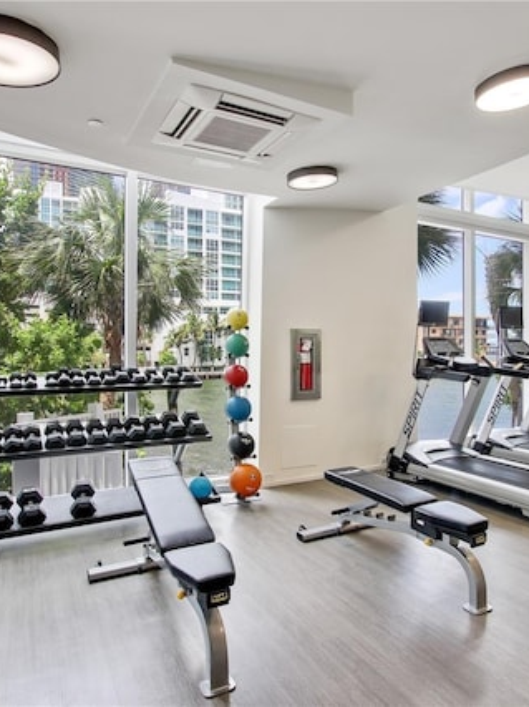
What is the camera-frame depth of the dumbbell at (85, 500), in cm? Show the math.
Edge pixels: (83, 481), (83, 518)
True size across the line of sight ≈ 24.7 cm
Apparent size = 518 − 481 = 37 px
Focal length ≈ 510 px
Depth = focal length × true size ÷ apparent size = 510 × 24.7 ÷ 37 = 340.5 cm
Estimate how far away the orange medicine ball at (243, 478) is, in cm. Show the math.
Edge pixels: (245, 462), (245, 499)
True size across the line of sight ≈ 32.4 cm
Apparent size = 499 − 462 = 37 px
Depth = focal length × true size ÷ apparent size = 510 × 32.4 ÷ 37 = 446.6 cm
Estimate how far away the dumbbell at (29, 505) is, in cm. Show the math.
Edge pixels: (31, 488), (31, 527)
True size across the line of sight ≈ 25.4 cm
Apparent size = 527 − 488 = 39 px
Depth = focal length × true size ÷ apparent size = 510 × 25.4 ÷ 39 = 332.2 cm
